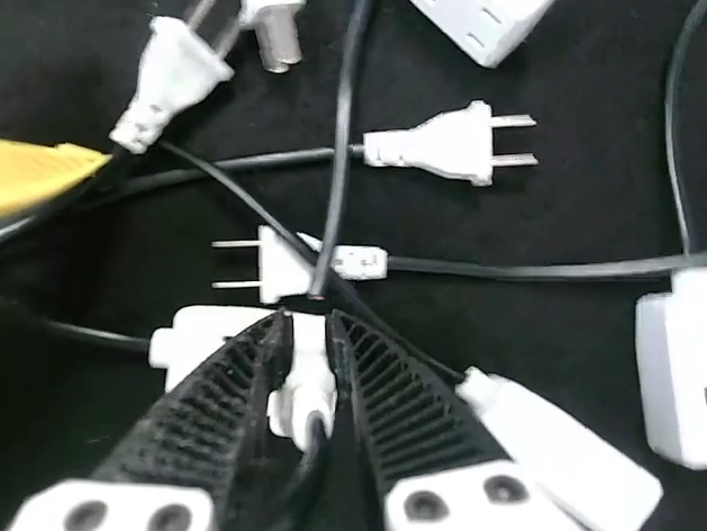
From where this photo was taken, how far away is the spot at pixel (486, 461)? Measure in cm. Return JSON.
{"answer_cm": 8.5}
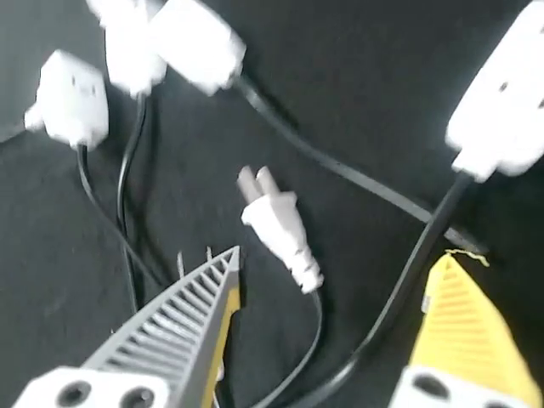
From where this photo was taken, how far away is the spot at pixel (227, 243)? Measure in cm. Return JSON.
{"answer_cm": 17.5}
